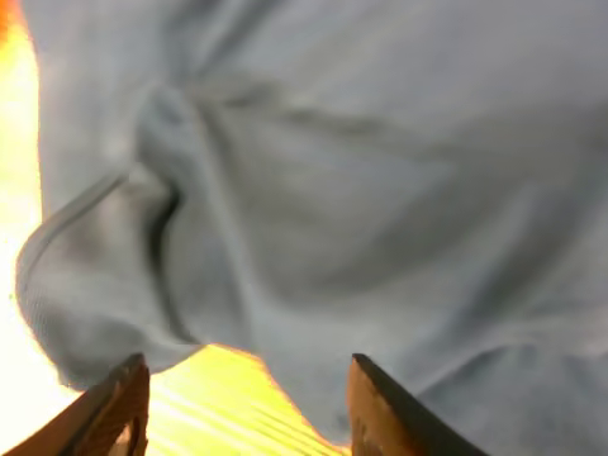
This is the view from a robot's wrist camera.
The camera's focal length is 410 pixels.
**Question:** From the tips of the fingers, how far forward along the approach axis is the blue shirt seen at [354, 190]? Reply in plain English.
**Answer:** Around 110 mm forward.

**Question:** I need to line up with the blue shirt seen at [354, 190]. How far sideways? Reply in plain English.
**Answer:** Roughly 48 mm to the right.

